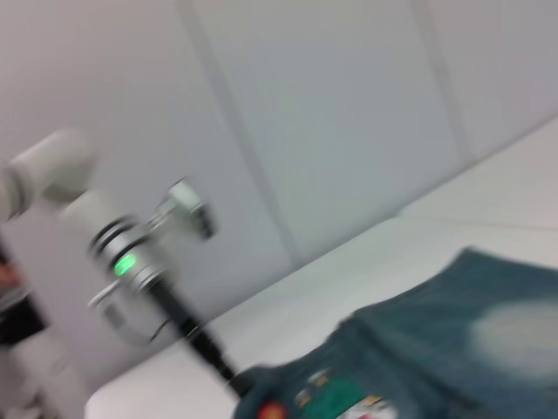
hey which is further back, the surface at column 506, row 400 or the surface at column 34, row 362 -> the surface at column 34, row 362
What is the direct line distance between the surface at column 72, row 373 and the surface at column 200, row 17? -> about 60.2 cm
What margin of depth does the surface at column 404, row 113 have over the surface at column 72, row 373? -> about 13.2 cm
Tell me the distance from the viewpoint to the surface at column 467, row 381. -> about 41.6 cm
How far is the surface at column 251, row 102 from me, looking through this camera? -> about 88.7 cm
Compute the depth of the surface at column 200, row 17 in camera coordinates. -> about 84.3 cm
